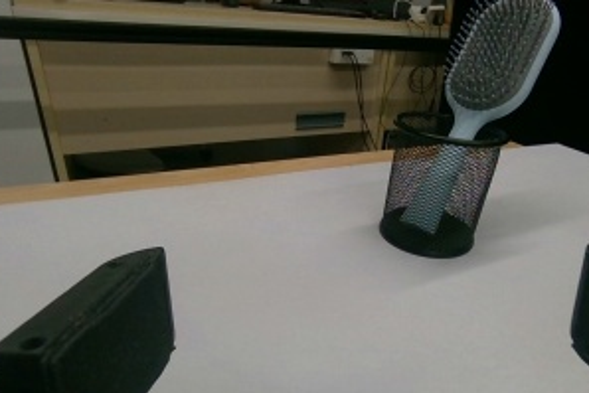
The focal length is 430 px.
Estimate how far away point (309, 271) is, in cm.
31.8
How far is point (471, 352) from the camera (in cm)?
25.5
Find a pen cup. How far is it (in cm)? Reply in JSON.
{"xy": [443, 164], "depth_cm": 31.5}
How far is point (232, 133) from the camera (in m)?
1.512
